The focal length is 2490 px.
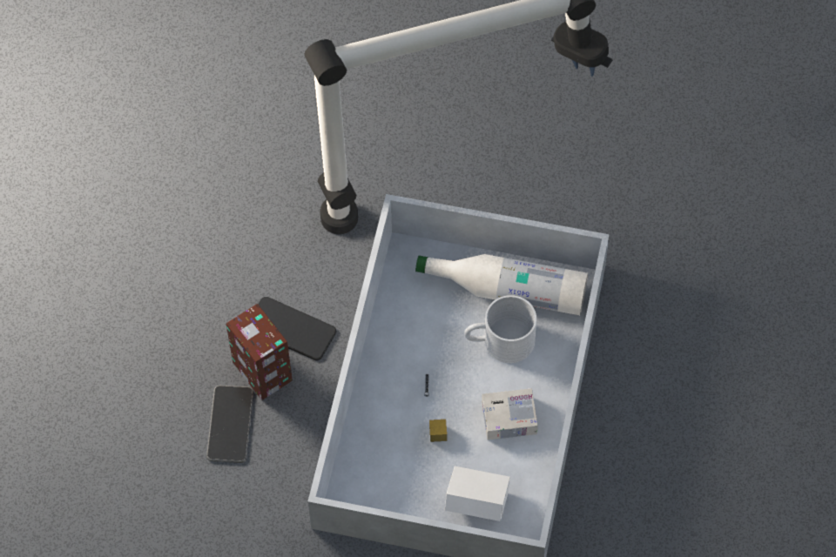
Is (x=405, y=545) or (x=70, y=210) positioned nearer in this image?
(x=405, y=545)

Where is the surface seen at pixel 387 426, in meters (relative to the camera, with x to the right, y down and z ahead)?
(-0.054, 0.257, 4.318)

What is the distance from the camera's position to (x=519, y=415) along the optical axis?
4.285 m

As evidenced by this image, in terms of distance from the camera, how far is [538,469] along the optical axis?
14.034ft

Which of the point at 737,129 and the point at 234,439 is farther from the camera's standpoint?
the point at 737,129

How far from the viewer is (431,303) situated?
4.430 metres

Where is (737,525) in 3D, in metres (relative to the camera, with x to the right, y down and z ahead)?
(0.542, 0.419, 4.229)

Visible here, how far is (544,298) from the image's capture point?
171.90 inches

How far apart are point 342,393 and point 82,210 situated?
0.652m

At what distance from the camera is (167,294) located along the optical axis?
4.447m

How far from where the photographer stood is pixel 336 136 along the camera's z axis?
4223mm

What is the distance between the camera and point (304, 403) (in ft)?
14.252

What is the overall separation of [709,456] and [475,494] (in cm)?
42.0

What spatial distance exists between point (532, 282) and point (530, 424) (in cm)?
25.9

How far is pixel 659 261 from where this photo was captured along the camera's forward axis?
175.89 inches

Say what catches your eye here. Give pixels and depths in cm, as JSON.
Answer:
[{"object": "phone", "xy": [300, 328], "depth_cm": 440.3}, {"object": "mug", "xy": [508, 329], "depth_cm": 439.9}]

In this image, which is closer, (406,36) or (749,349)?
(406,36)

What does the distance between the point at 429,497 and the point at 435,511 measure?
2.8 cm
